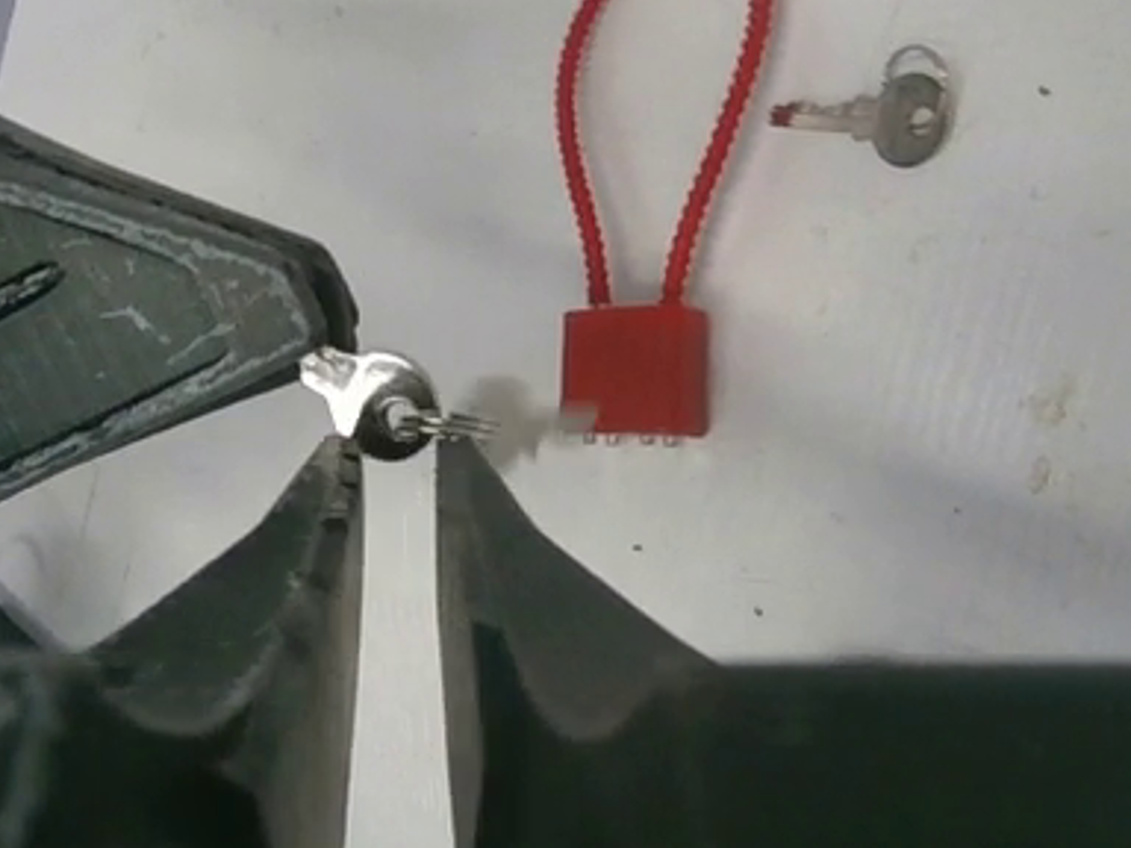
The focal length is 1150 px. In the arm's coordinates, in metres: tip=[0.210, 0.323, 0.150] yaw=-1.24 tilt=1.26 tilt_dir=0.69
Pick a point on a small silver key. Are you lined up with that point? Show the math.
Small silver key: pixel (384, 404)
Spot straight below the gripper: (875, 516)
Offset right in the image: about 0.000 m
Offset up in the image: about 0.009 m
Image right, in the arm's axes = (cos(yaw), sin(yaw)) = (cos(-1.24), sin(-1.24)) = (0.325, -0.946)
Image up, in the arm's axes = (-sin(yaw), cos(yaw)) = (0.946, 0.325)
Move = offset right * image right + offset up * image up = 0.000 * (0.325, -0.946) + 0.009 * (0.946, 0.325) = (0.009, 0.003) m
Goal = tip + move = (0.210, 0.323) + (0.009, 0.003) = (0.219, 0.326) m
Length of the move = sqrt(0.009^2 + 0.003^2) = 0.009 m
Lined up (within 0.02 m)? 0.009 < 0.02, so yes
